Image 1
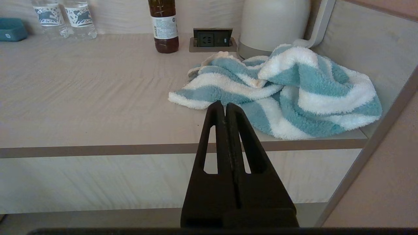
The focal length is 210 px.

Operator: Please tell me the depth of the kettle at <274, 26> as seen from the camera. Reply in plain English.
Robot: About 41.6 cm.
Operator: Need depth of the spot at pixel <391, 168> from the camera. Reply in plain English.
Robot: Around 29.5 cm.
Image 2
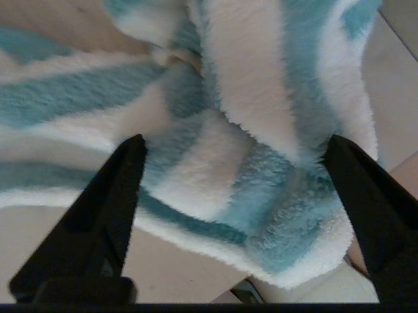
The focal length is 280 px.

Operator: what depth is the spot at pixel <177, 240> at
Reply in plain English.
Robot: It's 16.4 cm away.
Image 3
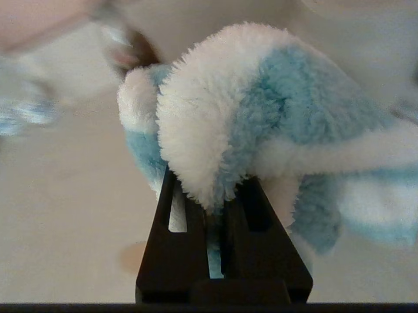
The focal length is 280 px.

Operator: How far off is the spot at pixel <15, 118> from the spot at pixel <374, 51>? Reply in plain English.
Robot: That's roughly 63.8 cm.
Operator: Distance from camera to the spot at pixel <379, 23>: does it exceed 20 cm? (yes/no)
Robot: yes
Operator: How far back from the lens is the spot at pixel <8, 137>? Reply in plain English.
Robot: Estimated at 63.6 cm.
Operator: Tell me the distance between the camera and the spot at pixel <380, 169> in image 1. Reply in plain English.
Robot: It's 31.1 cm away.
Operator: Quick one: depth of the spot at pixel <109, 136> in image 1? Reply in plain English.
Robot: The camera is 30.7 cm from the spot at pixel <109, 136> in image 1.
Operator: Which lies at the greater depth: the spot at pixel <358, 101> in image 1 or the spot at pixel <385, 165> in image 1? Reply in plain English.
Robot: That's the spot at pixel <385, 165> in image 1.
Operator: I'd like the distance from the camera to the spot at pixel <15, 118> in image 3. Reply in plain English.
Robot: Approximately 55.8 cm.
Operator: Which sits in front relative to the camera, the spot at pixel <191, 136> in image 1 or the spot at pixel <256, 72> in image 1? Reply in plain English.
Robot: The spot at pixel <191, 136> in image 1.
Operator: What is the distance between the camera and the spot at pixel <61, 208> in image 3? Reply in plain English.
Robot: The camera is 47.8 cm from the spot at pixel <61, 208> in image 3.
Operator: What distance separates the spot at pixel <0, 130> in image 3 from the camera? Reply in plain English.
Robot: The spot at pixel <0, 130> in image 3 sits about 55.4 cm away.
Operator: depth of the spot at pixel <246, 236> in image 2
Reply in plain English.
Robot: Roughly 15.2 cm from the viewpoint.
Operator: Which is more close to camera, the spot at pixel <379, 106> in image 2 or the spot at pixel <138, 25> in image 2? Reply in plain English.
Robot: The spot at pixel <138, 25> in image 2 is in front.
